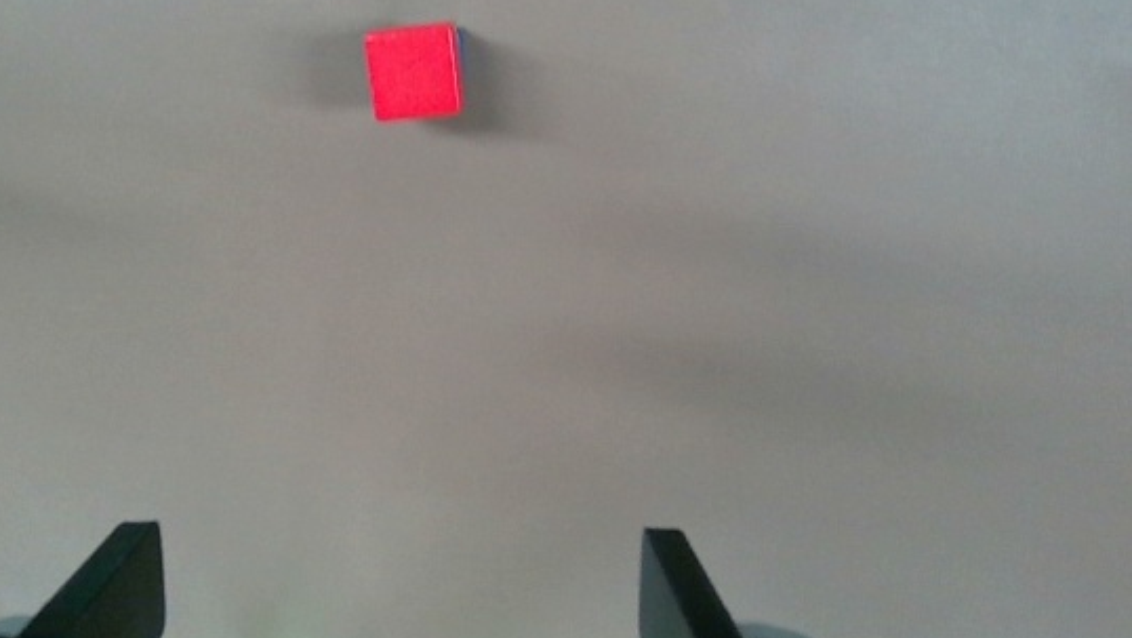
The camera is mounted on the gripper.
Query: The red block @ (413, 72) less wide than 6.8 cm? Yes or no?
Result: yes
Query: Along the viewing direction, how far away is the red block @ (413, 72) in cm? Answer in a sentence.
Result: The red block @ (413, 72) sits about 46.0 cm away.
